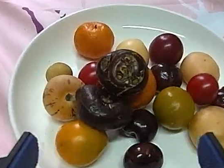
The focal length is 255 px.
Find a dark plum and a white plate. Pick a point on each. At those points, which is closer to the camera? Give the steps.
Dark plum: pixel (142, 160), depth ≈ 19.2 cm
White plate: pixel (34, 56), depth ≈ 26.0 cm
Comparison: 19.2 < 26.0
Answer: dark plum
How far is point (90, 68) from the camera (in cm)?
24.7
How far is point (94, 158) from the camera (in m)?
0.197
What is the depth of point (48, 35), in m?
0.280
